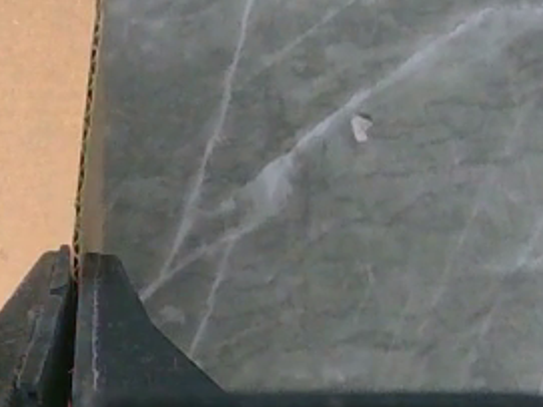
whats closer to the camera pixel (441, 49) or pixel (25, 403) pixel (25, 403)
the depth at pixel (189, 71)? 30.1 cm
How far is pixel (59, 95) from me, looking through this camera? 21.1 cm
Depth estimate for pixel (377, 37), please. 27.0 cm
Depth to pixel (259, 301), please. 27.5 cm
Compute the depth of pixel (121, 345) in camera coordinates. 9.7 cm
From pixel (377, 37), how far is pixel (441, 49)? 2.0 cm
